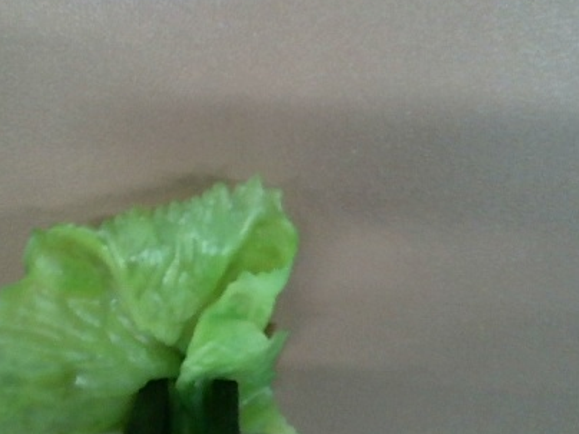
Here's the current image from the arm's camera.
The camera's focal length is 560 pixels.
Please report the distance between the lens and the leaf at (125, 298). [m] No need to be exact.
Close to 0.13 m.

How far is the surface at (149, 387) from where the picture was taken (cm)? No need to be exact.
Estimated at 14 cm.

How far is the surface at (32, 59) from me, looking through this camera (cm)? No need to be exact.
Around 13 cm.

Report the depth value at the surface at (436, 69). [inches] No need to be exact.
Estimated at 6 in.

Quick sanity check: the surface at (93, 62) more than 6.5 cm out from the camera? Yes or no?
Yes.

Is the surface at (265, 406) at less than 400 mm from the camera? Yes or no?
Yes.

